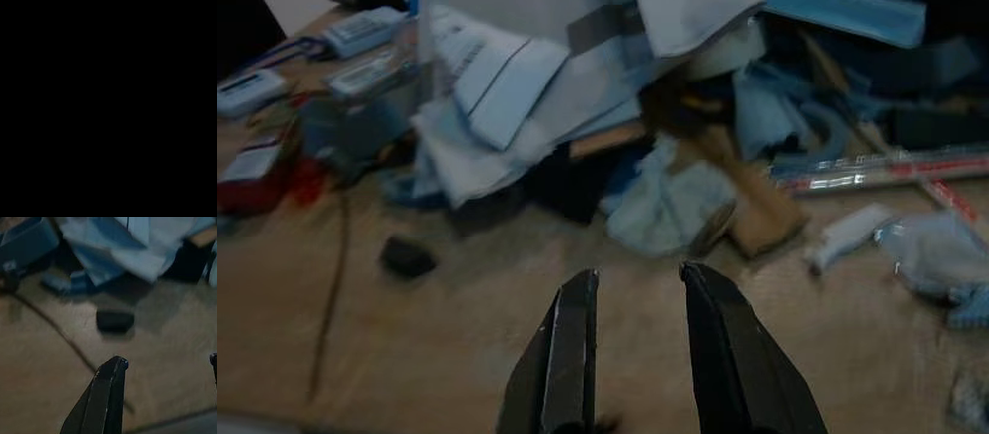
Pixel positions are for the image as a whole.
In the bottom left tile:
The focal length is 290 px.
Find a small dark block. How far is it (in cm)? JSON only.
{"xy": [114, 320], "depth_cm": 25.7}
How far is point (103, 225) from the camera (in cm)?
29.5
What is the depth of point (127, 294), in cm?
29.4
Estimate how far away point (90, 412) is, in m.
0.079
